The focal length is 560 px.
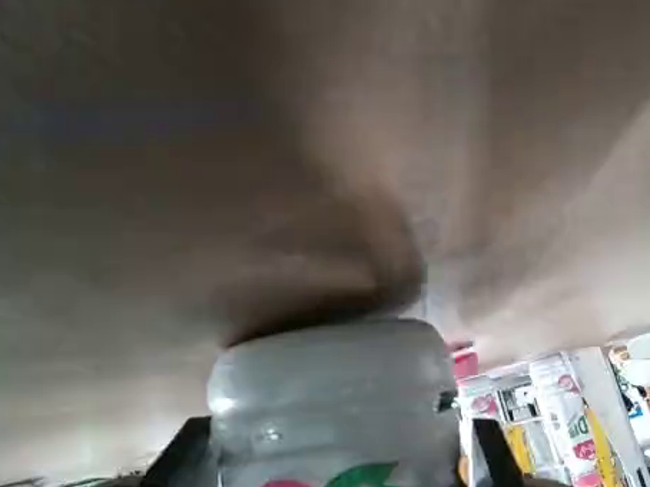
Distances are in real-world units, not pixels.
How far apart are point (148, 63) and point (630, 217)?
4.49 inches

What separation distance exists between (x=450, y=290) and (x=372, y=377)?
0.043 metres

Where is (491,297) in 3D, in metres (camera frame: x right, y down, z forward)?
(0.058, 0.019, 0.187)

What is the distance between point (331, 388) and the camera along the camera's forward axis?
4.84 inches

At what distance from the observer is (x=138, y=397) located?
8.48 inches

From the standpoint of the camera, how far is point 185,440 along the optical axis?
13.8cm

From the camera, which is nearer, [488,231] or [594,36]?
[594,36]

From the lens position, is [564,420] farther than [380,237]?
Yes

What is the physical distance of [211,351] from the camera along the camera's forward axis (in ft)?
0.528

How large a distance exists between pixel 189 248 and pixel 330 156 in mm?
27

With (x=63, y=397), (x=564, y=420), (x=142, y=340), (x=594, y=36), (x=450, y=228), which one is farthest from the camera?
(x=564, y=420)

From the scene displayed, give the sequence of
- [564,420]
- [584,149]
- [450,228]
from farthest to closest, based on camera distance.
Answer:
[564,420] > [450,228] > [584,149]

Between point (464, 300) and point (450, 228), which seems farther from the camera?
point (464, 300)

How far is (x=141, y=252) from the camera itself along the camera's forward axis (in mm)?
77

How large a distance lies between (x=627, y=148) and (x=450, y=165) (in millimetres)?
30

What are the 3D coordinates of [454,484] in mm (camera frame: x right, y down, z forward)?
(30, 55, 122)

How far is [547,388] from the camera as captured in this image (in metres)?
0.811

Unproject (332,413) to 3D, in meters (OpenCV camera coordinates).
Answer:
(0.002, 0.038, 0.122)

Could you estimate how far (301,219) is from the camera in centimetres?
8.0

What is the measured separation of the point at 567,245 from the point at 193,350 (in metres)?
0.103

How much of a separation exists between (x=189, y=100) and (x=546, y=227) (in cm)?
8.6

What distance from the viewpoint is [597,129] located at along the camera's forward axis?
0.237ft

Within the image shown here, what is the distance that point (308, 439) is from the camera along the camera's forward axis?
0.396ft
